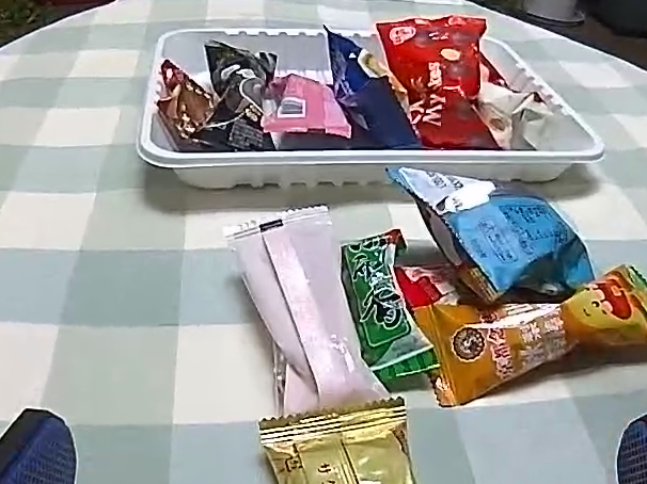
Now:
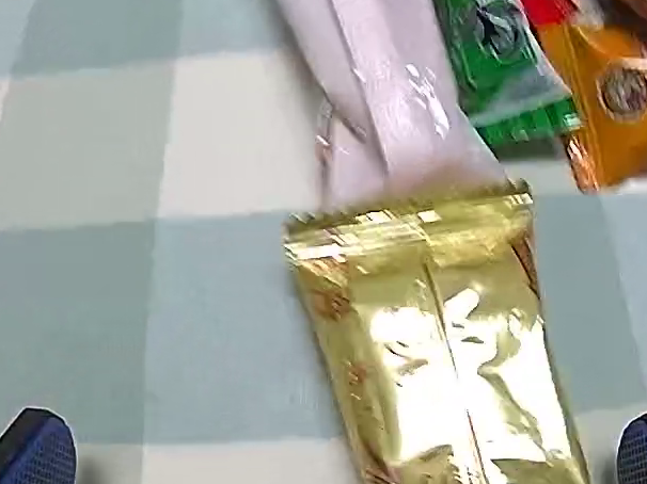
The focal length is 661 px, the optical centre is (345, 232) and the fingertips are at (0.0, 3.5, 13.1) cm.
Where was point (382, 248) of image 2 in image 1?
[317, 435]
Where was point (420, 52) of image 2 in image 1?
[338, 327]
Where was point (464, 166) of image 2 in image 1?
[365, 392]
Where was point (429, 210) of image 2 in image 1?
[344, 415]
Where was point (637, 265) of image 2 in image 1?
[479, 447]
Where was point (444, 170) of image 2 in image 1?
[353, 394]
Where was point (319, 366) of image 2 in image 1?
out of view
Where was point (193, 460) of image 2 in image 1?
out of view
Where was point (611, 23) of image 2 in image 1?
[461, 300]
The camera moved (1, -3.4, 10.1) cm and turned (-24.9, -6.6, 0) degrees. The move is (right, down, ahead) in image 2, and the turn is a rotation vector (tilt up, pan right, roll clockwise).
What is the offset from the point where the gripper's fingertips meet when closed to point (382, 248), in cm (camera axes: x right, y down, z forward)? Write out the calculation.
Same point in image 1: (317, 435)
Lens distortion: too large to triangulate
Depth: about 13.8 cm
Right of the camera = (x - centre x) * depth / focal length = (382 - 345) * 13.8 / 661 = 0.8 cm
Down from the camera = (y - centre y) * depth / focal length = (248 - 232) * 13.8 / 661 = 0.3 cm
From the fingertips = (right, down, depth) - fingertips = (0.8, 0.3, 13.8) - (0.0, 3.5, 13.1) = (0.8, -3.2, 0.7) cm
Between the fingers? no
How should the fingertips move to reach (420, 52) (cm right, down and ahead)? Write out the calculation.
Same point in image 1: (338, 327)
Lens distortion: too large to triangulate
Depth: about 16.0 cm
Right of the camera: about 1.9 cm
Down from the camera: about -4.5 cm
From the fingertips = (right, down, depth) - fingertips = (1.9, -4.5, 16.0) - (0.0, 3.5, 13.1) = (1.9, -8.0, 2.9) cm
Between the fingers? no
